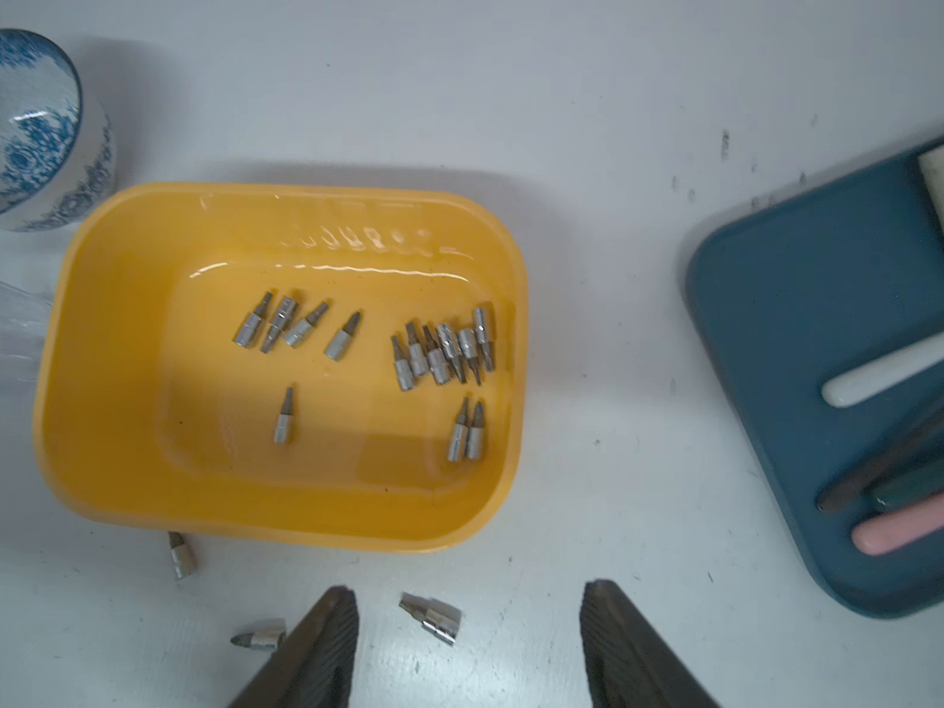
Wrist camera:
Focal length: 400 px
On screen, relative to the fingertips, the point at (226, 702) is lower.
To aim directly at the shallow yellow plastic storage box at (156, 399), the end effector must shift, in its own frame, down.
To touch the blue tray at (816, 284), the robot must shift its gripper 0.234 m to the right, 0.019 m up and 0.183 m forward.
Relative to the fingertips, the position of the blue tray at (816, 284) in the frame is higher.
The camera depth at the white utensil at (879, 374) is 0.225 m.
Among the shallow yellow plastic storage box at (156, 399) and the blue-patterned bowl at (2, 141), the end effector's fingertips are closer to the shallow yellow plastic storage box.
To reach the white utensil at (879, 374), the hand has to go right.
